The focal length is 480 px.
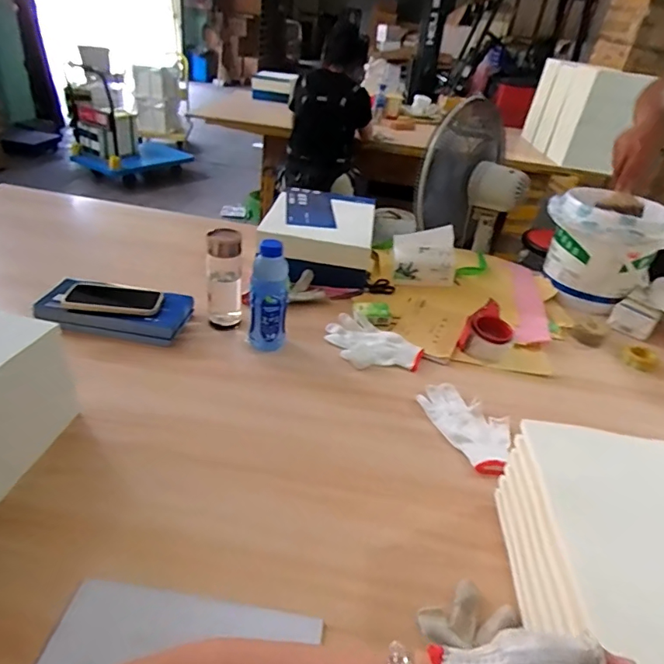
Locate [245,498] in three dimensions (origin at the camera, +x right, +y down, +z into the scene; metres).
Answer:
(-0.113, 0.216, 0.619)

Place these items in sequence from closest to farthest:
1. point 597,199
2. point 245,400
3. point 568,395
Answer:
point 245,400 → point 568,395 → point 597,199

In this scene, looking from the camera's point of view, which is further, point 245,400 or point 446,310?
point 446,310

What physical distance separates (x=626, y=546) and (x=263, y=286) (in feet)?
1.986

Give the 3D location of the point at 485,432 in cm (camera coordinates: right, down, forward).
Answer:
(24.1, 15.9, 75.8)

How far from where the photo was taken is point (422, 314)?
3.355 ft

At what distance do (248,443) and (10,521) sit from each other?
292mm

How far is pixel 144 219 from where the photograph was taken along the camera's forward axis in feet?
4.279

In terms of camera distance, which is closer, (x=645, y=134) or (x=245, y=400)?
(x=245, y=400)

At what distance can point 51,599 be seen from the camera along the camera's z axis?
490mm

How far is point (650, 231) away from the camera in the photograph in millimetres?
1042

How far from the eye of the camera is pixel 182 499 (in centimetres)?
60.4

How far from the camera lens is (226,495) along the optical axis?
0.619 metres

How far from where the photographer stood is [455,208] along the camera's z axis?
4.716 feet

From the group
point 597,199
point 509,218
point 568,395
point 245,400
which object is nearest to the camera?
point 245,400

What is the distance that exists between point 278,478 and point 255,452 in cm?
5.4

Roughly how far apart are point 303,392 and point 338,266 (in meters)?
0.368

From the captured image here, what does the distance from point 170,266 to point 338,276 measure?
1.572 feet

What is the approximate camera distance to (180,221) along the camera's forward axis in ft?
4.325

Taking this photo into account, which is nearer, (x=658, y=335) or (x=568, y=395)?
(x=568, y=395)

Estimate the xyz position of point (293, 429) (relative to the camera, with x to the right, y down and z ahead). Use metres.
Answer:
(-0.059, 0.149, 0.733)

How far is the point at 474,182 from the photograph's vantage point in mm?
1313

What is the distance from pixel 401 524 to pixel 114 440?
404mm
